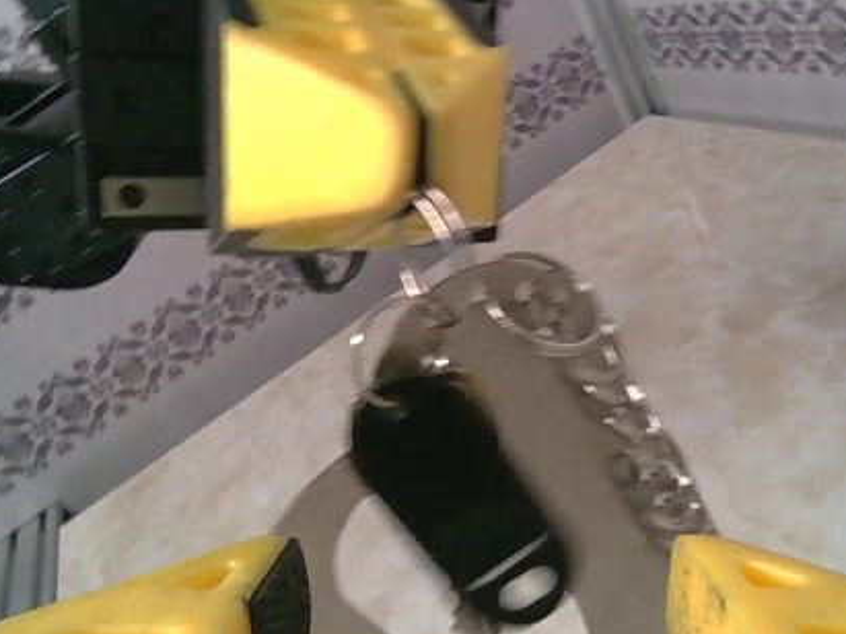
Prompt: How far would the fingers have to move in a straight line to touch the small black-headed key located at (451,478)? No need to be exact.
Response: 4 cm

